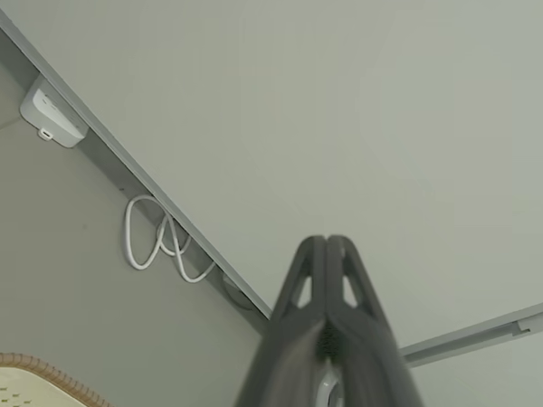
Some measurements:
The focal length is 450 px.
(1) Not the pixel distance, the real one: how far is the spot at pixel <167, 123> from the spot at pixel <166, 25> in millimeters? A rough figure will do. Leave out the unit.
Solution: 143
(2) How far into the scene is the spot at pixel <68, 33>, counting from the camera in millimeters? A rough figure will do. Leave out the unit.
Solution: 663
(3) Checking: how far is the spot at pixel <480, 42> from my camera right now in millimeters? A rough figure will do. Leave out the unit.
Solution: 551
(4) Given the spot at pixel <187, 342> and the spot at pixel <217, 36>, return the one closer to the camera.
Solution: spot at pixel <217, 36>
